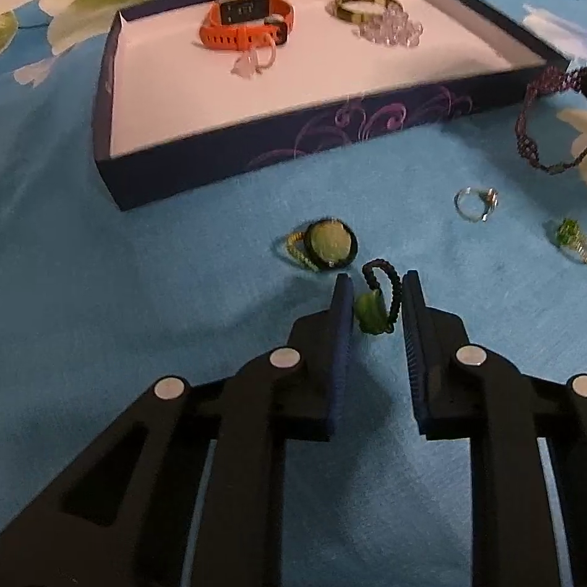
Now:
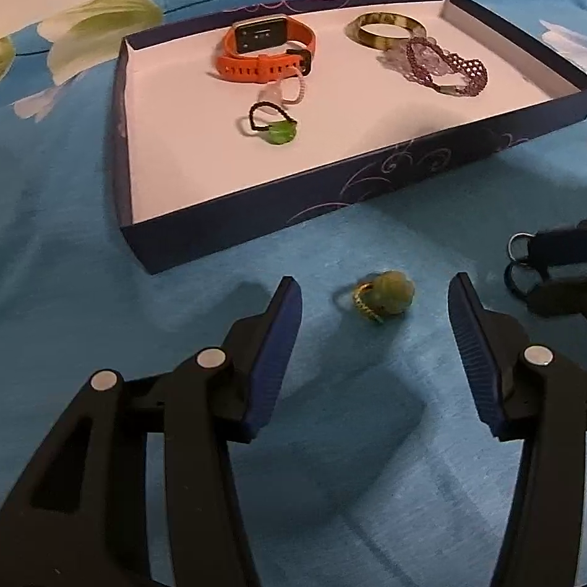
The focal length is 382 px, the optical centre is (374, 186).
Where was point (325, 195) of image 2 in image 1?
[281, 142]
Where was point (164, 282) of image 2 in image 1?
[134, 219]
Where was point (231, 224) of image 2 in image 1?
[193, 164]
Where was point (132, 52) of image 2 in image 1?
[124, 23]
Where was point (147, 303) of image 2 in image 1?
[115, 235]
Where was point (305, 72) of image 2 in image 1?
[280, 41]
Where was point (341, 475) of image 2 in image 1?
hidden
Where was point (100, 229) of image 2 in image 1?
[81, 174]
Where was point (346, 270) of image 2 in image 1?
[295, 211]
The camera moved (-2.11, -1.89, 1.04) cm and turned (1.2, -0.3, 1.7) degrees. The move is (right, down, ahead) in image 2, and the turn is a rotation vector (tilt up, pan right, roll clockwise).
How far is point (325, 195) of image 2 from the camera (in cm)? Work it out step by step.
In image 1: (281, 142)
Lens distortion: small
With the camera's turn undone = (281, 142) rotated by (-1.2, 0.3, -1.7) degrees = (282, 153)
Parallax in x = 282 - 325 = -43 px
Pixels from centre = 282 - 374 = -92 px
Depth = (focal length * move right - pixels from centre * move ahead) / parallax = (382 * (-2.11) - (-92) * 1.04) / (-43) = (-806.02 - (-95.68)) / (-43) = -710.34 / (-43) = 16.5 cm
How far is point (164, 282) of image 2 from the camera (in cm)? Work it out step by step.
In image 1: (134, 219)
Lens distortion: too large to triangulate
Depth by eye ~ 13.4 cm
